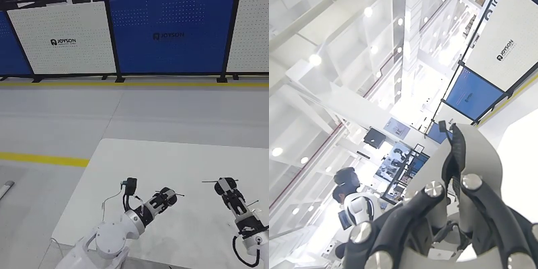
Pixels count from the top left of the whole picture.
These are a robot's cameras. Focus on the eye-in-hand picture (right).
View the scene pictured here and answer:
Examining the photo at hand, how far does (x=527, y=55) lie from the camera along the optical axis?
2.216 m

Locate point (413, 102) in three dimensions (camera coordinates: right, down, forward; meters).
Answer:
(0.464, -1.084, 6.426)

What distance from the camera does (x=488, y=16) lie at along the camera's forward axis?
221.9 centimetres

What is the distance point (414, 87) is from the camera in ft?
21.206

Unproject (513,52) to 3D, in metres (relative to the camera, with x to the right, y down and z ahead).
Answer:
(1.535, -1.165, 2.318)

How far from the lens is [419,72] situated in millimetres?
6433

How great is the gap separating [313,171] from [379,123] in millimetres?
2689

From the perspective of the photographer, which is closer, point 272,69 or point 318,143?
point 272,69

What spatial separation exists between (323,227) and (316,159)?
2.126 m

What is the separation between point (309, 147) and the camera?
21.323 feet

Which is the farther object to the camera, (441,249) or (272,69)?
(272,69)

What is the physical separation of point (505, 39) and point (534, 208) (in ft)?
8.731

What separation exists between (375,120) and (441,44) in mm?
3419

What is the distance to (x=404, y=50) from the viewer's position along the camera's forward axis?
6398 mm

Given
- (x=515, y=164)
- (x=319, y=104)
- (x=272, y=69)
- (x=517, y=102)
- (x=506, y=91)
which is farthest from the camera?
(x=319, y=104)

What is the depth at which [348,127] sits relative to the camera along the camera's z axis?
6.337m

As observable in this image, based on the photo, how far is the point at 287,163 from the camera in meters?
6.159
